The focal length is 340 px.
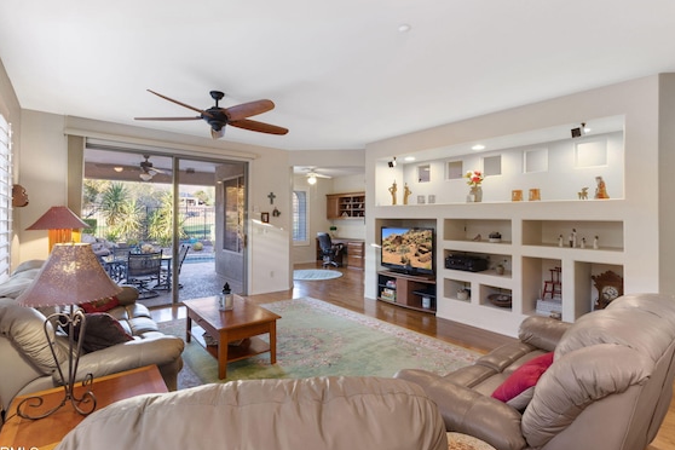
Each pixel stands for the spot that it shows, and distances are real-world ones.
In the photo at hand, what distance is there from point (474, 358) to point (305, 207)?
733cm

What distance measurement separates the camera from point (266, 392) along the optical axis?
67 centimetres

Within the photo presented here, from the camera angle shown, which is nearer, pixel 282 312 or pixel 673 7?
pixel 673 7

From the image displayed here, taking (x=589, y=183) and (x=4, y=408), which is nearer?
(x=4, y=408)

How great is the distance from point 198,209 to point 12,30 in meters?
3.32

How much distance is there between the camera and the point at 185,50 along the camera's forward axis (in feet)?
8.48

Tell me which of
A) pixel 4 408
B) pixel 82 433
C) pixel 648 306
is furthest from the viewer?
pixel 4 408

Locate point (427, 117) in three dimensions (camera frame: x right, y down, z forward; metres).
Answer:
(1.13, -1.35, 4.27)

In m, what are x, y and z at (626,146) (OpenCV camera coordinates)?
(2.67, -0.72, 3.15)

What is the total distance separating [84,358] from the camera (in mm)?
1861

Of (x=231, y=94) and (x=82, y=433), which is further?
(x=231, y=94)

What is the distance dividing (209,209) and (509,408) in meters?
5.15

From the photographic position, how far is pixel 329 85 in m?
3.23

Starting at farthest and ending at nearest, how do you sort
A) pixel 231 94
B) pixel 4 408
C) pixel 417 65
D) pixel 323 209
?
pixel 323 209 → pixel 231 94 → pixel 417 65 → pixel 4 408

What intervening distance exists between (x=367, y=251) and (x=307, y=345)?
2437mm

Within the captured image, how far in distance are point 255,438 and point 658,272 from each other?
3782 mm

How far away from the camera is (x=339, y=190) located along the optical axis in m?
10.3

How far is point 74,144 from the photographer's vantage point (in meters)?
4.35

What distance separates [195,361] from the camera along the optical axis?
3258mm

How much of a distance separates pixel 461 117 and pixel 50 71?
428 cm

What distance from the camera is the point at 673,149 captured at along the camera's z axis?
2969 mm

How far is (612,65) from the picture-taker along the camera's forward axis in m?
2.78

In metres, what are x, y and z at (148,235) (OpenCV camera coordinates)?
(-2.78, 0.15, 5.04)
